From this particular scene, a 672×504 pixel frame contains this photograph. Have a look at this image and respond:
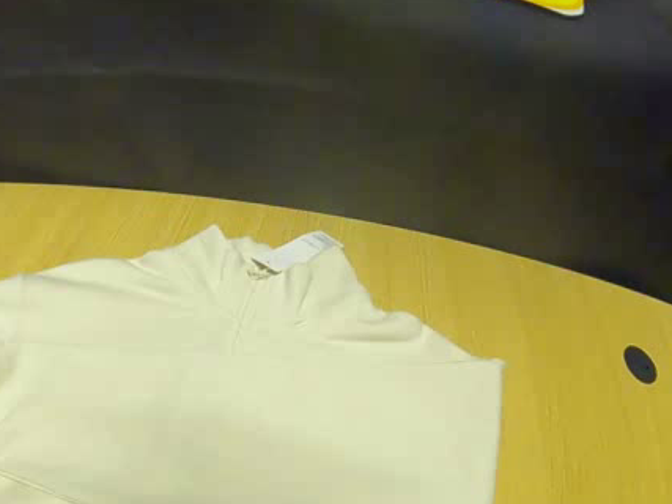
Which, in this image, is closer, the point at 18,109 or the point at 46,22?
the point at 46,22

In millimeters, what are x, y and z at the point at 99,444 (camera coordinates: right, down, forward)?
(-167, 159, 313)

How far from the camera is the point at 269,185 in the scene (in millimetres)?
621

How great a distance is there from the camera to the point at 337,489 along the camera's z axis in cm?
32.5

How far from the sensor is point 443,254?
0.619 meters

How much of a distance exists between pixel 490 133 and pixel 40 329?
52.6 cm

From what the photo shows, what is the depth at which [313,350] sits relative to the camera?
1.441 ft

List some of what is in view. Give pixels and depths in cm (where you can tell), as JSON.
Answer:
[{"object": "garment", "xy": [197, 451], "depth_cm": 32.8}, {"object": "table", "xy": [590, 498]}]

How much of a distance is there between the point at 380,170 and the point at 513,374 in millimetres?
287

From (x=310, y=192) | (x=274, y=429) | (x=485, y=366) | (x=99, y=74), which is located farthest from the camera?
(x=310, y=192)

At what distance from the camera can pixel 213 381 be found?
0.386 m

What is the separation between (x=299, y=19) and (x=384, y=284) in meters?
0.320

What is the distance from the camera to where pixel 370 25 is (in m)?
0.474

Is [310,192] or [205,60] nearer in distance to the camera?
[205,60]

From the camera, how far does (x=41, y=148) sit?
0.581m

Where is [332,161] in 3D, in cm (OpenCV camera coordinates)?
(0.3, -11.9, 59.3)

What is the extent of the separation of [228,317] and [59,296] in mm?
168

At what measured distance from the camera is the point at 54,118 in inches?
21.73
